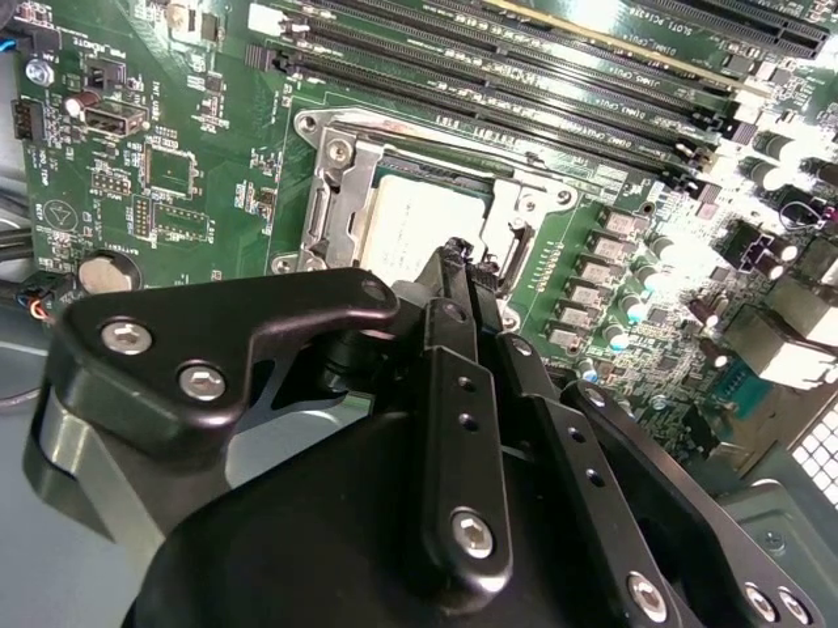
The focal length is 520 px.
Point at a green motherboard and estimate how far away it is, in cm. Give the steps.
Pixel: (659, 131)
Edges: (34, 224), (828, 224)
Size in the image = 828 - 34 = 794 px
True size: about 28.5 cm
Depth = focal length * true size / size in the image = 520 * 28.5 / 794 = 18.7 cm
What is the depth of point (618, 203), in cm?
18.9
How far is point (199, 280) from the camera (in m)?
0.208
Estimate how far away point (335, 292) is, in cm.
10.5
